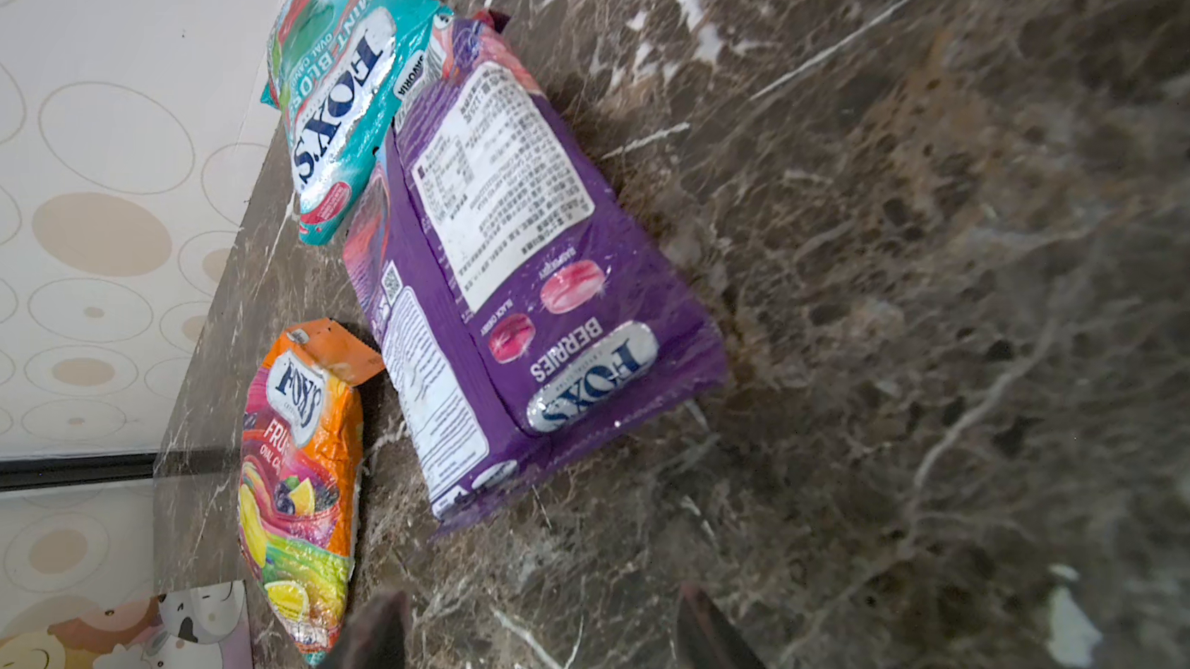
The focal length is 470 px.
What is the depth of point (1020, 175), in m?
0.086
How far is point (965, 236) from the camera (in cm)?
9.0
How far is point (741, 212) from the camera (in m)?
0.121
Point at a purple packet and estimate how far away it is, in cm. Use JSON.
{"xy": [522, 276], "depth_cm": 13.5}
